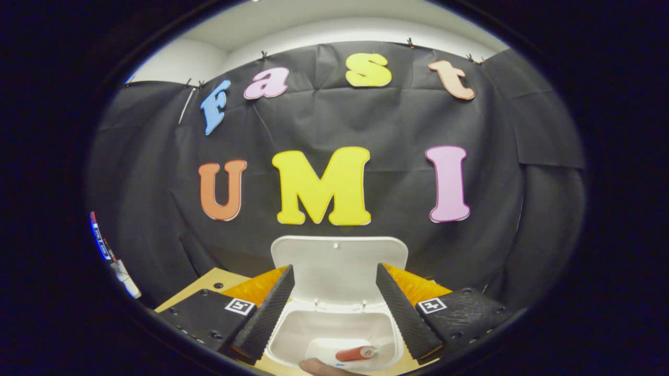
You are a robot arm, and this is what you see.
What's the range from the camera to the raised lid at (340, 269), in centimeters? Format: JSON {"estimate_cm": 21.4}
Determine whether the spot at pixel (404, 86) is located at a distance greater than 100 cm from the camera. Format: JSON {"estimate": false}
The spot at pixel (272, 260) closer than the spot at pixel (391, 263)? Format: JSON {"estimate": false}
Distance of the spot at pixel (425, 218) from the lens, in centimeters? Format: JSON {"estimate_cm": 52.0}
